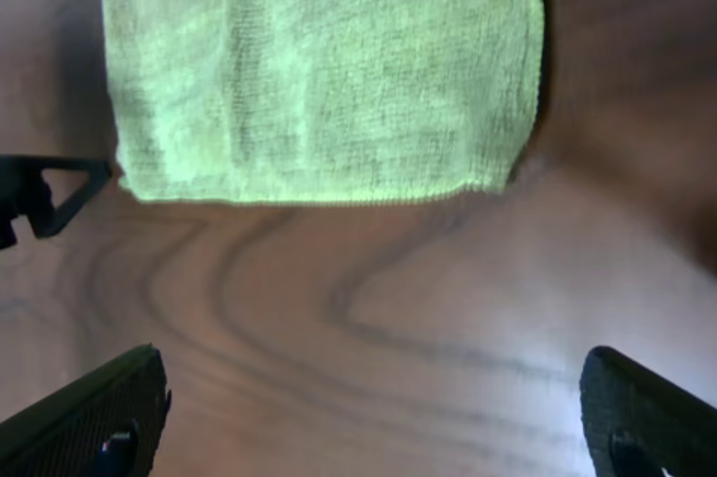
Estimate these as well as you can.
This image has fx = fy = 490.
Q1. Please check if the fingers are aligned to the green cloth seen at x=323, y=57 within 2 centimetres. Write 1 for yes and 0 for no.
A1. 0

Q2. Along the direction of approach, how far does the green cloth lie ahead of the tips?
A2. The green cloth is 12.0 centimetres ahead.

